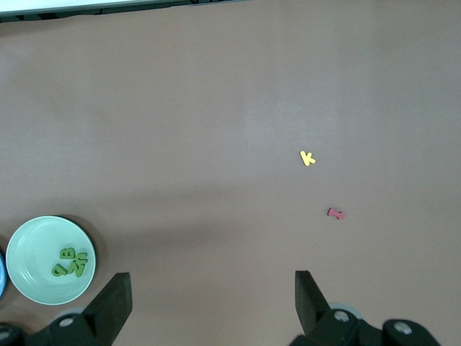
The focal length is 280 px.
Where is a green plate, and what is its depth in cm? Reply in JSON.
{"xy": [50, 251], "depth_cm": 62.4}
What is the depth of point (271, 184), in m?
0.606
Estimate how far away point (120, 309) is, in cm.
13.4
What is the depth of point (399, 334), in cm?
9.2
